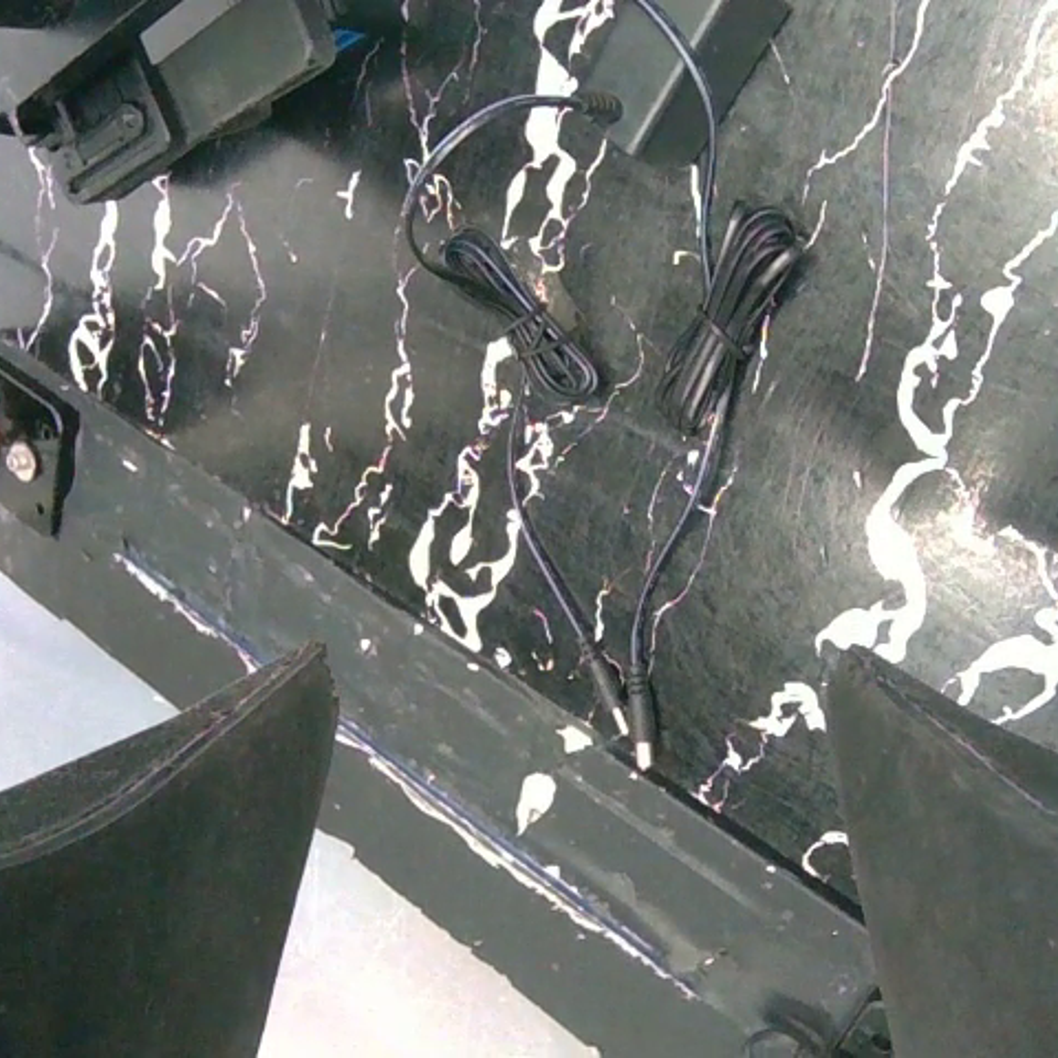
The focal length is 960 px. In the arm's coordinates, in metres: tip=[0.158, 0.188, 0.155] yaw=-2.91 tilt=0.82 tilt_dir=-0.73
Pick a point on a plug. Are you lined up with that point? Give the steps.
Plug: at (640, 741)
Where the gripper would land if lowered vertically: (823, 500)
Error right in the image: about -0.054 m
Error up in the image: about -0.085 m
Image right, in the arm's axes = (cos(yaw), sin(yaw)) = (cos(-2.91), sin(-2.91)) = (-0.973, -0.230)
Image up, in the arm's axes = (-sin(yaw), cos(yaw)) = (0.230, -0.973)
Move = error right * image right + error up * image up = -0.054 * (-0.973, -0.230) + (-0.085) * (0.230, -0.973) = (0.033, 0.095) m
Target = tip + move = (0.158, 0.188) + (0.033, 0.095) = (0.191, 0.283) m
Distance to move = sqrt(0.033^2 + 0.095^2) = 0.101 m
Lined up (within 0.02 m)? 0.101 >= 0.02, so no
